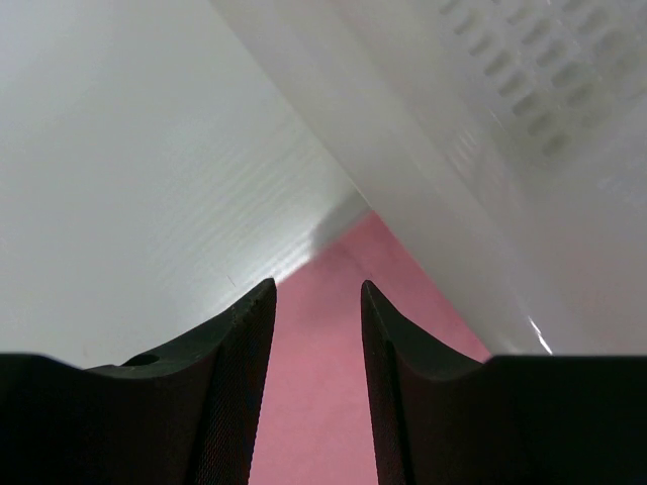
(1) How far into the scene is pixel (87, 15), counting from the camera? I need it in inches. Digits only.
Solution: 7.0
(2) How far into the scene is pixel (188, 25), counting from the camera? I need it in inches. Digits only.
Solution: 6.7
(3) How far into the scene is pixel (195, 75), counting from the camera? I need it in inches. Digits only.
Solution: 6.9
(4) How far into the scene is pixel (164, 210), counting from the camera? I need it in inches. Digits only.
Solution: 7.5
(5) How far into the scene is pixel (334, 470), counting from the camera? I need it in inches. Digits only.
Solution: 8.0
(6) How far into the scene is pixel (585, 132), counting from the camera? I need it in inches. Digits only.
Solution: 5.9
